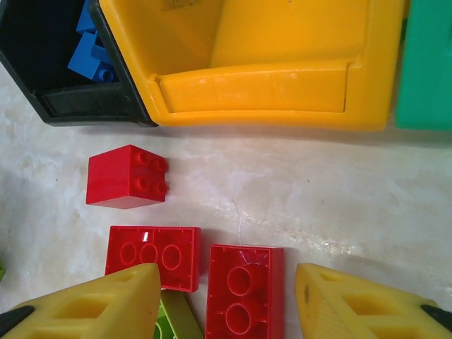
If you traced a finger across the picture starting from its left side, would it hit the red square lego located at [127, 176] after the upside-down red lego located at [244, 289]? no
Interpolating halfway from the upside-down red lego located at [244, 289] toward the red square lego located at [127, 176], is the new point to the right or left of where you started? left
